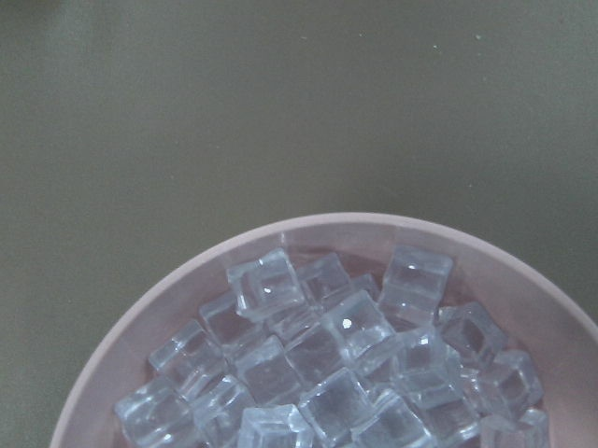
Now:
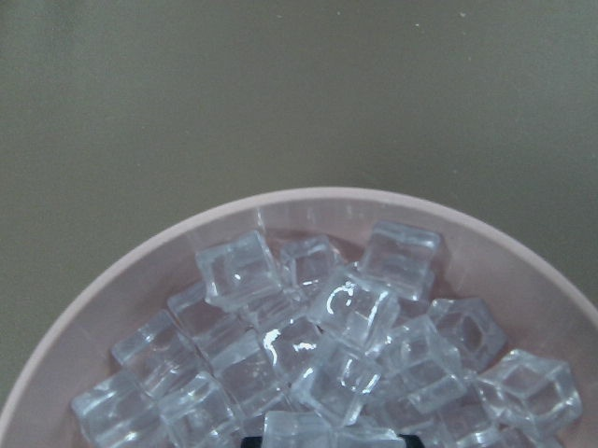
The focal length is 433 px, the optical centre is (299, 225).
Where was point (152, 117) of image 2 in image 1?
[181, 135]
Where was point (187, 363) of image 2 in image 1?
[215, 368]
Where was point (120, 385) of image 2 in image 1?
[156, 389]
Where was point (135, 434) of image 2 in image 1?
[171, 435]
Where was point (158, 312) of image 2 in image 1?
[190, 321]
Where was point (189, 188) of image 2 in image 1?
[215, 201]
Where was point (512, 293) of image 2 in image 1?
[519, 309]
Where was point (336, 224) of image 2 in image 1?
[355, 244]
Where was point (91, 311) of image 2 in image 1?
[133, 321]
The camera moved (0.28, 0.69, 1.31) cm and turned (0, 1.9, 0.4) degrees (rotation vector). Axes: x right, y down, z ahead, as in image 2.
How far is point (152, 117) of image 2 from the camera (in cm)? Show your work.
In image 1: (181, 135)
Lens distortion: small
Corrected for the turn = (181, 135) rotated by (0, -1.9, -0.4) degrees = (165, 135)
Parallax in y = 135 - 117 = 18 px
Pixels from centre = 135 - 225 = -90 px
Depth = (focal length * move down - pixels from centre * move ahead) / parallax = (433 * 0.69 - (-90) * 1.31) / 18 = (298.77 - (-117.9)) / 18 = 416.67 / 18 = 23.1 cm
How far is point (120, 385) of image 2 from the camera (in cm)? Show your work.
In image 1: (156, 389)
Lens distortion: small
Corrected for the turn = (156, 389) rotated by (0, -1.9, -0.4) degrees = (141, 392)
Parallax in x = 141 - 120 = 21 px
Pixels from centre = 141 - 299 = -158 px
Depth = (focal length * move right - pixels from centre * move ahead) / parallax = (433 * 0.28 - (-158) * 1.31) / 21 = (121.24 - (-206.98)) / 21 = 328.22 / 21 = 15.6 cm
